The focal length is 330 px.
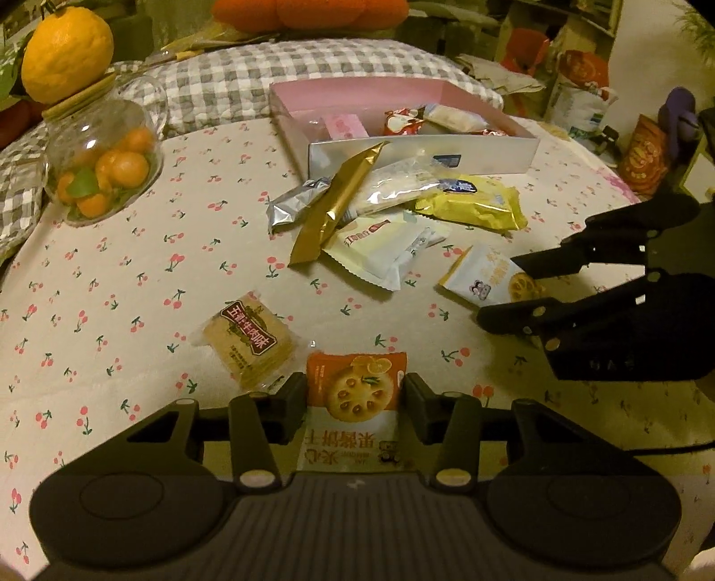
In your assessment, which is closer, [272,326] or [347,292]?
[272,326]

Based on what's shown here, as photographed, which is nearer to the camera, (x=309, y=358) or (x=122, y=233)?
(x=309, y=358)

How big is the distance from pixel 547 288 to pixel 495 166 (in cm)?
15.5

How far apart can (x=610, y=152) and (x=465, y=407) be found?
1.845 metres

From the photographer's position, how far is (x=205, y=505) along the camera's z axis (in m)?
0.048

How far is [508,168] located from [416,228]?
17.0 centimetres

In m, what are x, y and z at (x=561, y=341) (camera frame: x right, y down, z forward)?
(0.086, 0.016, 0.118)

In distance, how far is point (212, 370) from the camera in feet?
0.546

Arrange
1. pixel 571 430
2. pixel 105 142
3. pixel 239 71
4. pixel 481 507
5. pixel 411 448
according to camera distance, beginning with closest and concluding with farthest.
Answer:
pixel 481 507
pixel 571 430
pixel 411 448
pixel 105 142
pixel 239 71

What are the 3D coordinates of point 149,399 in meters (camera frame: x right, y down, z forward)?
(-0.113, 0.053, 0.152)

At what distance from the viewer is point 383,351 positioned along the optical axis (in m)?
0.178

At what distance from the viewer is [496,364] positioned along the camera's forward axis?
17.5 cm

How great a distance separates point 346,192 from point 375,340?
90 mm

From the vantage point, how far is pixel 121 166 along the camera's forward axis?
23.8cm

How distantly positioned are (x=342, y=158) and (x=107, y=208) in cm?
22.4

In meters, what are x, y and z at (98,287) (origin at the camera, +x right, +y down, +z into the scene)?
(-0.192, -0.012, 0.196)

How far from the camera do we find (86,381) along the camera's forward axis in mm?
152

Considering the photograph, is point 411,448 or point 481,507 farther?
point 411,448

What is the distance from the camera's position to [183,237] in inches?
8.99

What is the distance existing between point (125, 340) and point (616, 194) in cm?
55.3

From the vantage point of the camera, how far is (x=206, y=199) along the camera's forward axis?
0.840ft

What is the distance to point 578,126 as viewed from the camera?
124.5cm

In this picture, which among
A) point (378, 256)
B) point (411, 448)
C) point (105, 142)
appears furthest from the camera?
point (105, 142)
